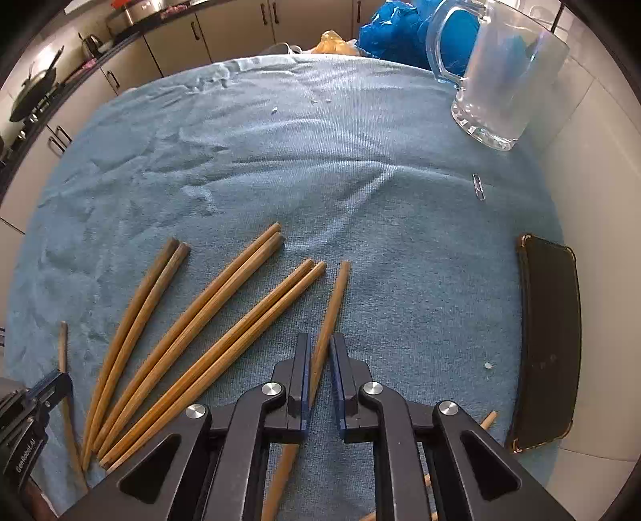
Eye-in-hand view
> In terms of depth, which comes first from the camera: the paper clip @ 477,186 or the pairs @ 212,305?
pairs
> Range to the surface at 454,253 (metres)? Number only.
0.141
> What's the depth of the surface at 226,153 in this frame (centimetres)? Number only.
16.9
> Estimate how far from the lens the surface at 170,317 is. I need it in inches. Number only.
5.3
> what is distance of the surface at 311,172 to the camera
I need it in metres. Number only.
0.159
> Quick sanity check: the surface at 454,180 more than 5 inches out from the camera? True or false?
True.
